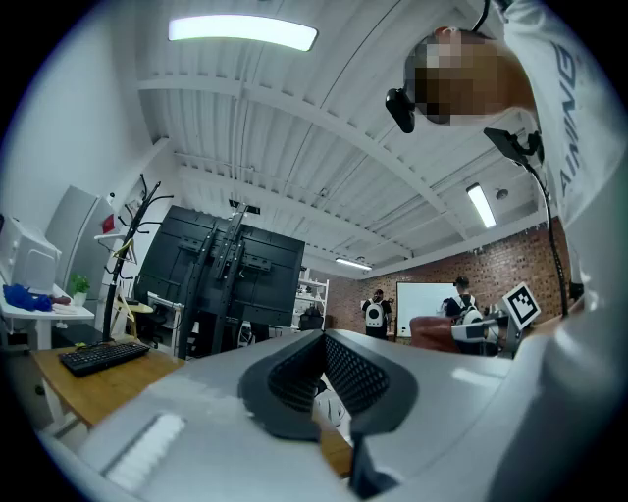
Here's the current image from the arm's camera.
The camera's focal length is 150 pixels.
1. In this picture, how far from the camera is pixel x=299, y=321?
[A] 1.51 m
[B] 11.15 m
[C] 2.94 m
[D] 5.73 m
C
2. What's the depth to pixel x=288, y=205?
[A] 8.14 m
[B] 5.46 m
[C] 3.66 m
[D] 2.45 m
D
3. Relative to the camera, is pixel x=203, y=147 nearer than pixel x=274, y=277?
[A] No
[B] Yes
A
